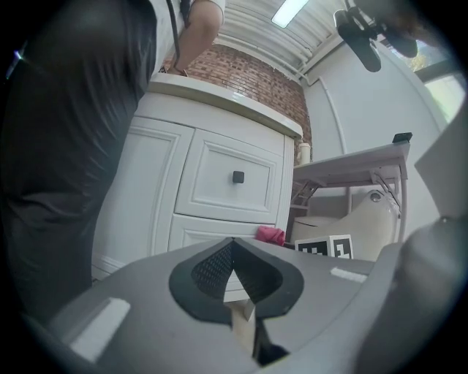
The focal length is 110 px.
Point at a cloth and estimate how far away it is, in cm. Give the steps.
Pixel: (270, 234)
Edge pixels: (256, 231), (285, 238)
Size in the image = √((285 − 256)² + (238 − 231)²) = 30 px
Real size ≈ 7.7 cm
Depth = focal length × real size ÷ size in the image = 110 × 7.7 ÷ 30 = 28.2 cm
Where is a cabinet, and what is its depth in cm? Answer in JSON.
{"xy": [219, 182], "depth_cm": 27.6}
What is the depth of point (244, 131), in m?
0.31
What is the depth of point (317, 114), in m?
1.12
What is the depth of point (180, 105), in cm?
25.3
